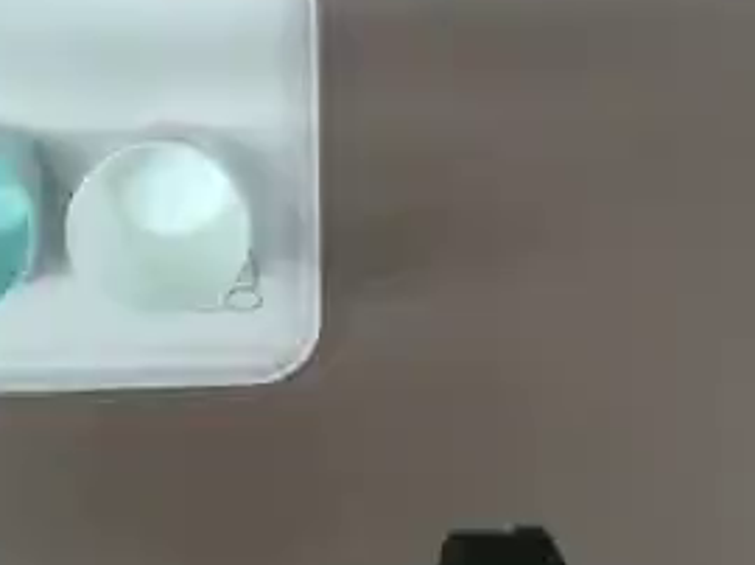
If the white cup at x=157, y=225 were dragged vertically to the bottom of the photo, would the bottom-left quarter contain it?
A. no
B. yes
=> B
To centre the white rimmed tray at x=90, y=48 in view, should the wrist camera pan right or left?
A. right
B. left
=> B
